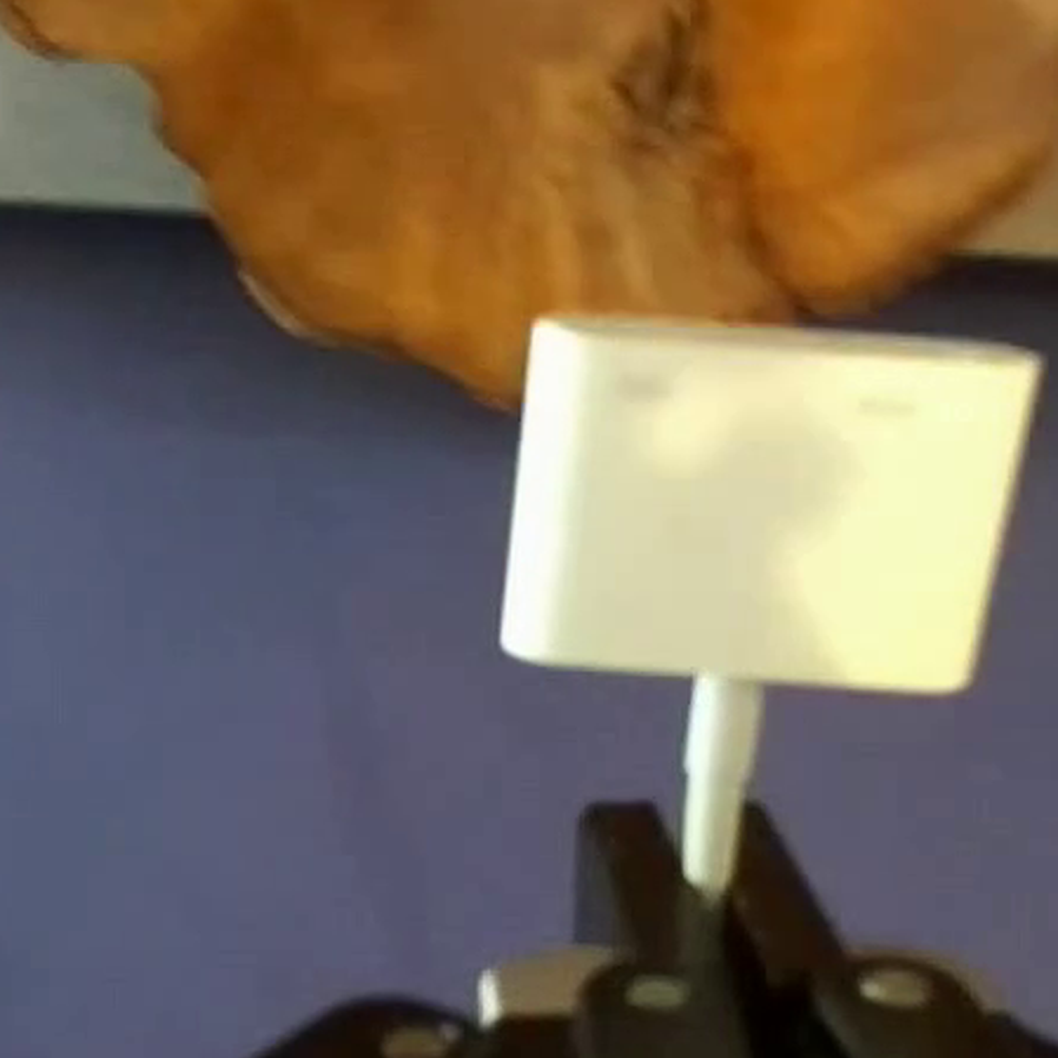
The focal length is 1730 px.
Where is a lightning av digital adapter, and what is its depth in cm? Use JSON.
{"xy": [774, 507], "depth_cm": 12.9}
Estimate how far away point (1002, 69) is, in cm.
29.8
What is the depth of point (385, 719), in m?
0.322
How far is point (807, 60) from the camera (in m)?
0.305
